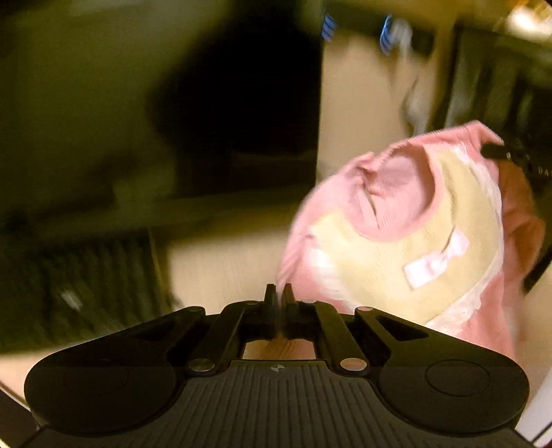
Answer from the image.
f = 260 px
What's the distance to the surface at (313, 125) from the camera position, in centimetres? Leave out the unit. 22.3
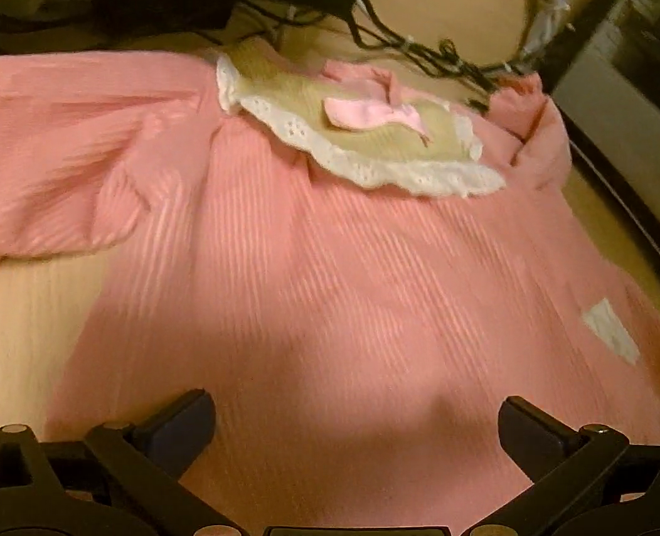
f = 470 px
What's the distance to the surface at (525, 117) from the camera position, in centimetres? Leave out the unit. 42.3
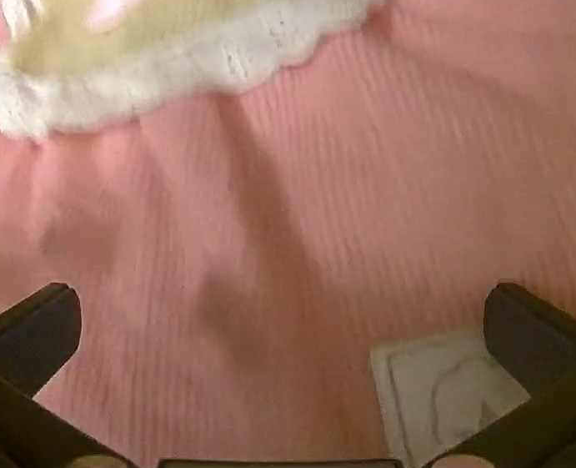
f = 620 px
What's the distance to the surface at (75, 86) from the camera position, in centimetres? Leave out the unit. 24.6
